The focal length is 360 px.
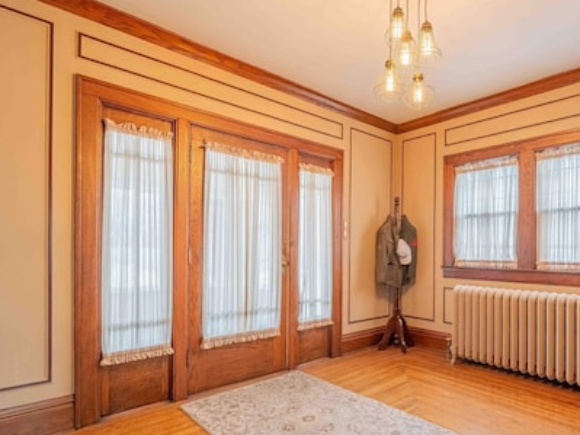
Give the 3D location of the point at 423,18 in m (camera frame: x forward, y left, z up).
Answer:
(2.57, -0.97, 1.40)

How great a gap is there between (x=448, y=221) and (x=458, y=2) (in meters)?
2.32

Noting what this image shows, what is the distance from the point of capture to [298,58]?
3358mm

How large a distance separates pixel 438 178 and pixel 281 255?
2125mm

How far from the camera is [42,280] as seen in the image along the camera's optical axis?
2.61 m

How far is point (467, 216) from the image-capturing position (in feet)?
12.5

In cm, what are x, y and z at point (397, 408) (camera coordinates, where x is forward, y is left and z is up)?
(251, -82, -145)

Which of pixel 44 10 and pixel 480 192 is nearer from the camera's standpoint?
pixel 44 10

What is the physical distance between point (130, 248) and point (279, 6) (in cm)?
200

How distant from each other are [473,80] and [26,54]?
3.46 meters

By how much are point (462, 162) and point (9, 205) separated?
393 cm

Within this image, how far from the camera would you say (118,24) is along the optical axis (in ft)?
9.84

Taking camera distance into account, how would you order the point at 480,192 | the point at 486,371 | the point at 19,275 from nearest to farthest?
the point at 19,275 → the point at 486,371 → the point at 480,192

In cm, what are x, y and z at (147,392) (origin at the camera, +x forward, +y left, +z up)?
(291, 105, -135)

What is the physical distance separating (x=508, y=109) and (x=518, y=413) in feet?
9.63

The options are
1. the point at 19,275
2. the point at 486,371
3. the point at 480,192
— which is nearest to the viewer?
the point at 19,275

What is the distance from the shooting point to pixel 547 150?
10.4ft

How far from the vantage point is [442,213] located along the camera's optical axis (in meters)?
4.08

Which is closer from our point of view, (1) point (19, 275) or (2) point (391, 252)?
(1) point (19, 275)

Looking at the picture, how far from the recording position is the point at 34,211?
2.63 metres

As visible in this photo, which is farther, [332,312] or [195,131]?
[332,312]

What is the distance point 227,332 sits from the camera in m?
3.27

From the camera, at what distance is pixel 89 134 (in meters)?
2.82
